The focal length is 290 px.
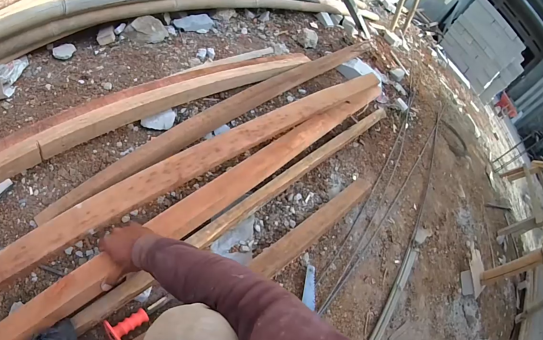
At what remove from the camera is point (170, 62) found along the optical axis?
97.6 cm

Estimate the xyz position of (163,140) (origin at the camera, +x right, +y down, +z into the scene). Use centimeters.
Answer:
(-27.6, -8.3, 73.3)

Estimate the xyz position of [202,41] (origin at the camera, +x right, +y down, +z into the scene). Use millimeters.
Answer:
(-248, -541, 1119)

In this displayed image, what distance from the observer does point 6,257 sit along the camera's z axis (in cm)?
35.9

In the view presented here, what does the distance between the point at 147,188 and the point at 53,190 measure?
0.965 feet

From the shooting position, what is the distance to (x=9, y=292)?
1.375 ft

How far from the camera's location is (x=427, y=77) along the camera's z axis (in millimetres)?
2407

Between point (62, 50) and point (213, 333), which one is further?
point (62, 50)

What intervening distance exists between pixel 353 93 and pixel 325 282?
70.0cm

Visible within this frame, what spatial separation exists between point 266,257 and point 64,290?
467 millimetres

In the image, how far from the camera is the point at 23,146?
44.9 centimetres

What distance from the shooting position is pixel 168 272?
0.392 metres

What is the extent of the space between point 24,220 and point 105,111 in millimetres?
341

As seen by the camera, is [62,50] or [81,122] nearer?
[81,122]

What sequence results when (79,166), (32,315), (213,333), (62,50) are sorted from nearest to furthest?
1. (213,333)
2. (32,315)
3. (79,166)
4. (62,50)

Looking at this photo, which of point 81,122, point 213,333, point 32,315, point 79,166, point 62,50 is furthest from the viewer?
point 62,50

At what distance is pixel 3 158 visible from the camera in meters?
0.417

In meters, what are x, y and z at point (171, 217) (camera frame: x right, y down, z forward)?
(-0.207, 0.097, 0.581)

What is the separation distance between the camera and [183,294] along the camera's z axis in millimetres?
378

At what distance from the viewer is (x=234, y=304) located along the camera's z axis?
0.320 metres

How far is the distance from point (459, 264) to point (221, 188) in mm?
1320

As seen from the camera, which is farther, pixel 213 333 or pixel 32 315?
pixel 32 315

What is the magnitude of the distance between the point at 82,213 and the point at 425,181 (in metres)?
1.509
